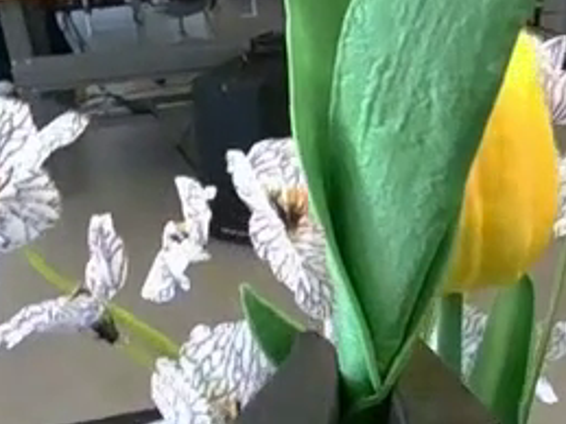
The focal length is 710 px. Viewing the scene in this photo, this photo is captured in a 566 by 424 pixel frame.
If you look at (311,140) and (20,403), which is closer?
(311,140)

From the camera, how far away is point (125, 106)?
10.263 feet

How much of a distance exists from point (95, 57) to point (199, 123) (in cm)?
62.1

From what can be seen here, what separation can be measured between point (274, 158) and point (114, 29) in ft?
9.178

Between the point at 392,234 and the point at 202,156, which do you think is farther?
the point at 202,156

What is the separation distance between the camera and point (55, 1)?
2.610 meters

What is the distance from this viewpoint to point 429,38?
0.271 ft

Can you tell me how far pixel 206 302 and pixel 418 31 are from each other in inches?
81.06

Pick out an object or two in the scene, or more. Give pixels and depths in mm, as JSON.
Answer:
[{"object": "yellow tulip", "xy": [510, 171], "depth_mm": 120}]

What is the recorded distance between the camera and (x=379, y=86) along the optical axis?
3.40 inches

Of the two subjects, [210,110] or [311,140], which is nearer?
[311,140]

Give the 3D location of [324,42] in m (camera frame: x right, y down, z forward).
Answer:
(0.005, -0.022, 0.094)

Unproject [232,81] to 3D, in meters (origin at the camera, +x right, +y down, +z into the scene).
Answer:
(-0.152, -0.390, 2.154)

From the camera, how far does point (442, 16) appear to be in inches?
3.21

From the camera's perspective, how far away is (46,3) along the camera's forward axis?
2614mm

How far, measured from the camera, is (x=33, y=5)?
8.480ft

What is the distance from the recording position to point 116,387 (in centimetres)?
177.9

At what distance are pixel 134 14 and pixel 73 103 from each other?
477mm
